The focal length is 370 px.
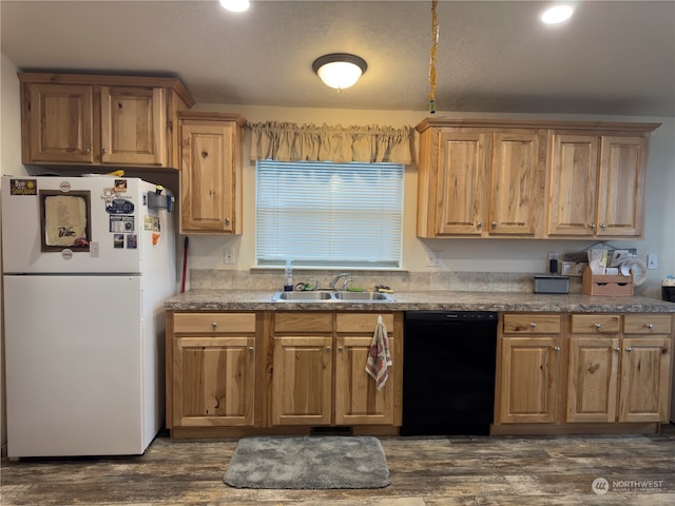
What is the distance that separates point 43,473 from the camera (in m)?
2.11

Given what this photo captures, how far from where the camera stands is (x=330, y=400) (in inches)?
96.9

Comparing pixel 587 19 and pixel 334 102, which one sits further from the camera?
pixel 334 102

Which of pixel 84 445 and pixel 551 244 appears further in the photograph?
pixel 551 244

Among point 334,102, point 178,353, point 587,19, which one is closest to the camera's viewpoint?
point 587,19

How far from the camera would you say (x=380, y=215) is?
10.1 ft

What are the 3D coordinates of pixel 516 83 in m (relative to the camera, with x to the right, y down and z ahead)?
(1.24, -1.17, 2.57)

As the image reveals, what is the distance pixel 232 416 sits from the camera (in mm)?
2436

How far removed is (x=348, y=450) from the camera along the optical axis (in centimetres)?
233

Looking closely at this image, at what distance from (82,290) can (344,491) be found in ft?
6.04

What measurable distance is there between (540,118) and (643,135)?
706 millimetres

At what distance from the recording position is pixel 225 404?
2.43 metres

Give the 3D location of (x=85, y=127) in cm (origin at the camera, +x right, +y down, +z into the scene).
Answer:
(-164, -82, 242)

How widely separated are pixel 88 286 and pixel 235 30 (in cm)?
167

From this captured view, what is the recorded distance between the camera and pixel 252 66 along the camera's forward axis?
2406mm

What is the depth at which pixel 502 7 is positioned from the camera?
1867 millimetres

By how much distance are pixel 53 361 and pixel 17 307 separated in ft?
1.20

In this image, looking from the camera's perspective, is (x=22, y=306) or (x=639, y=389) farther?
(x=639, y=389)

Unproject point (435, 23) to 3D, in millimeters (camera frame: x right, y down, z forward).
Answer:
(453, -1065, 1726)

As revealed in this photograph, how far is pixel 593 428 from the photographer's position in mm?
2613

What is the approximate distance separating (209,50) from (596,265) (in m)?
3.19

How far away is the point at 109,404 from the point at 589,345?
3.09 meters

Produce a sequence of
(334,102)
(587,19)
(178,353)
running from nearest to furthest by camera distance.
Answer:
1. (587,19)
2. (178,353)
3. (334,102)
